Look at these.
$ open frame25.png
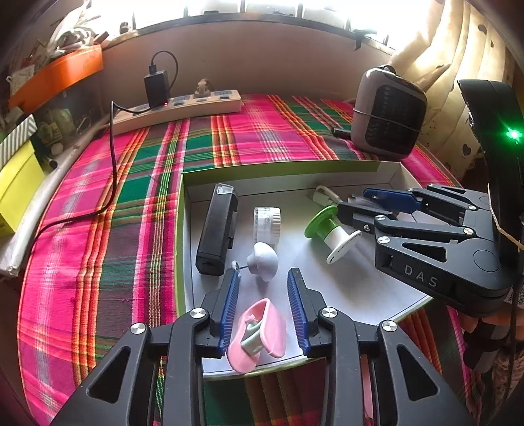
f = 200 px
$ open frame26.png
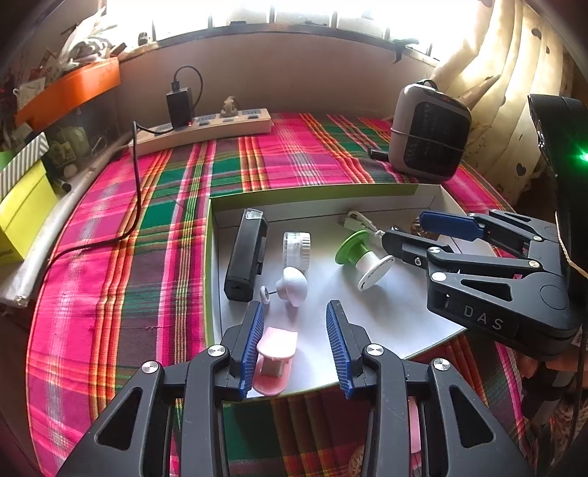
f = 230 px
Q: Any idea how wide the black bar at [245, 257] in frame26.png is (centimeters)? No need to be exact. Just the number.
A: 2
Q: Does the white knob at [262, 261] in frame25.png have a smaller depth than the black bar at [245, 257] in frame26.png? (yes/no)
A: Yes.
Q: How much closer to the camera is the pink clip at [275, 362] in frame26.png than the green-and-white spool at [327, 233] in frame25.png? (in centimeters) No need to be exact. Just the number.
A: 5
